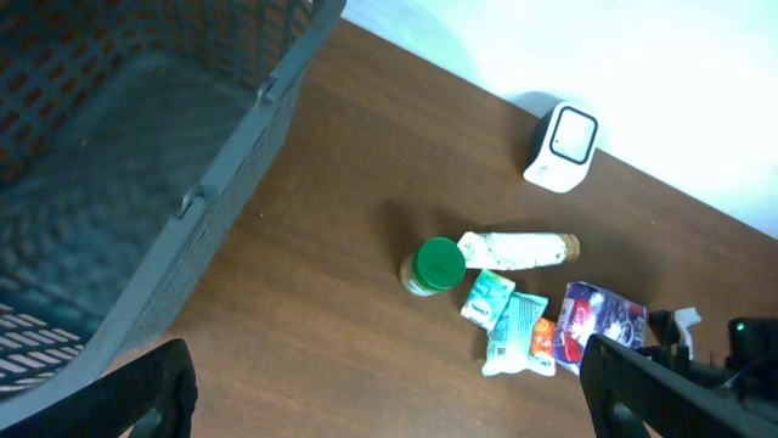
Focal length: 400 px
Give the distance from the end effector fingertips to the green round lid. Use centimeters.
Estimated at 41.4cm.
